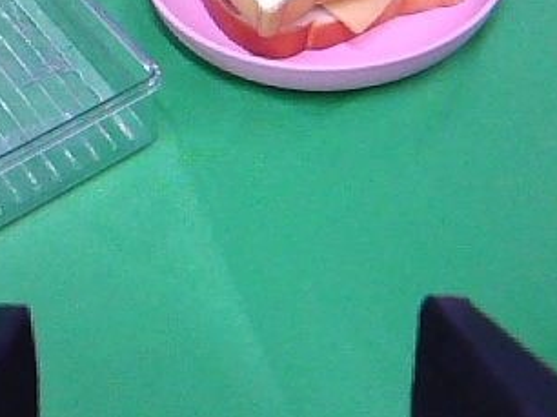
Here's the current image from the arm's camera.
the surface at x=277, y=157 / the surface at x=379, y=95 distance: 6.9 cm
shallower of the surface at x=155, y=237 and the surface at x=179, y=44: the surface at x=155, y=237
the surface at x=277, y=157 z distance from camera: 45.6 cm
line length the surface at x=88, y=53 to the surface at x=232, y=332: 18.5 cm
